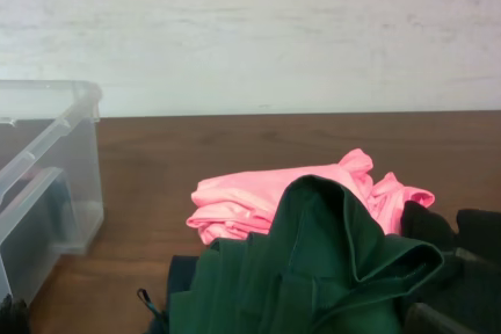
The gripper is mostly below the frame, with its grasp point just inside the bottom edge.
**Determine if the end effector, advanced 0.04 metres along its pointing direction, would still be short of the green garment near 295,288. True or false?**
true

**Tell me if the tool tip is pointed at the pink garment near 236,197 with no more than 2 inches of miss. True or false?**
false

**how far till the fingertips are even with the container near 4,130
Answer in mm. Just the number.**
288

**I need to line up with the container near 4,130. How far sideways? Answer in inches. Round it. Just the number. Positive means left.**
+8

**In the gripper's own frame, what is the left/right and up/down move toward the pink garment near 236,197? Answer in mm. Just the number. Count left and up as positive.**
-17, -78

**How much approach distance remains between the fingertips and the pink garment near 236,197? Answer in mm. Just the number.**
247

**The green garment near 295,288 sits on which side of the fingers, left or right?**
right

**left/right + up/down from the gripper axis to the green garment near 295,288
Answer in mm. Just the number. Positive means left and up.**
-40, -52

